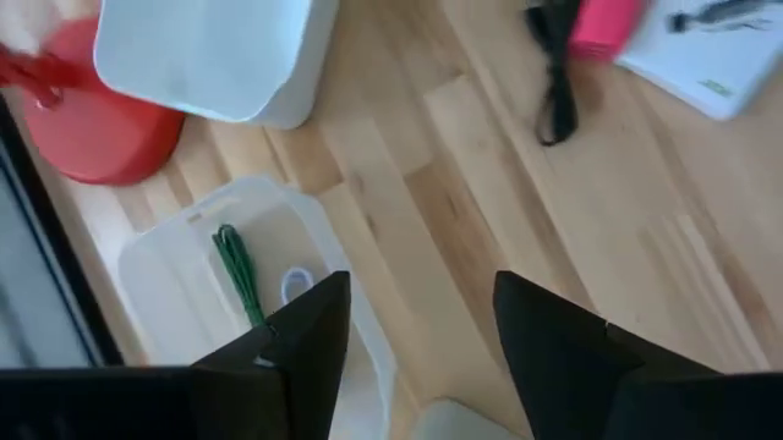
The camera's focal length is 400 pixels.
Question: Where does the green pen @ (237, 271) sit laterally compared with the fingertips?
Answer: 5.7 inches to the left

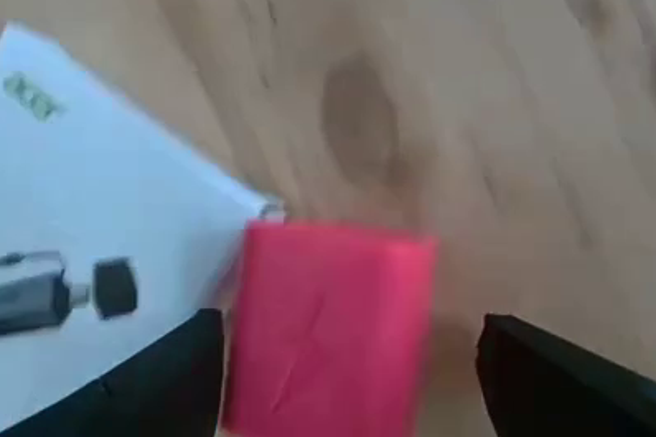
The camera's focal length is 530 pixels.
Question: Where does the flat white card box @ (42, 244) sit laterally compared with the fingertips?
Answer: 2.9 inches to the left

